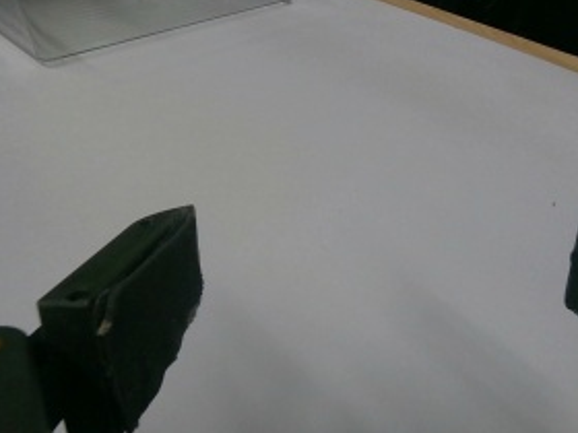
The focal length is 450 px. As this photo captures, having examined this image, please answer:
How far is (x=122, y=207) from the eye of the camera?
231 mm

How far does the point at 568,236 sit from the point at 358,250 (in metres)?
0.11

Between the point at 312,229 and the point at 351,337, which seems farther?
the point at 312,229

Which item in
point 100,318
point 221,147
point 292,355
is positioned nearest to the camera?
point 100,318

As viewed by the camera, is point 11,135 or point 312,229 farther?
point 11,135

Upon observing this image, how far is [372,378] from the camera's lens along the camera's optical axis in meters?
0.17

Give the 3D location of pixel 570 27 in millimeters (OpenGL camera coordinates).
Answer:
(1044, 702, -1537)

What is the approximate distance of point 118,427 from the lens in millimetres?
70

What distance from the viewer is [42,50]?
349mm

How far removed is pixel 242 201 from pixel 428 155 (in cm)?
11.7

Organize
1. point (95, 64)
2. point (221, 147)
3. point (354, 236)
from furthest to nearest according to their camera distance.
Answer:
point (95, 64) → point (221, 147) → point (354, 236)

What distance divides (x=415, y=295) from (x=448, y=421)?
0.177ft

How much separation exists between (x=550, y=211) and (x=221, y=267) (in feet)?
0.58

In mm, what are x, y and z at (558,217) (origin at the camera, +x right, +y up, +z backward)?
(145, -1, -228)

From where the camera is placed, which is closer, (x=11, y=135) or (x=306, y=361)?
(x=306, y=361)

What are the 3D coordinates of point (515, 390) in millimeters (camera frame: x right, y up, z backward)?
(84, -65, -160)

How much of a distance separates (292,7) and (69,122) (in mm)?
263

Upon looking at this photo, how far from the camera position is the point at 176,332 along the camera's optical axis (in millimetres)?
84

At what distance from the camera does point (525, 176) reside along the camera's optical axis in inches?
9.97

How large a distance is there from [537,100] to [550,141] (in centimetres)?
5.8

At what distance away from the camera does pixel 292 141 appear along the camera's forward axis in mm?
276

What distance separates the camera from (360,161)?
262mm

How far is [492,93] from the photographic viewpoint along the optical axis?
0.33 m
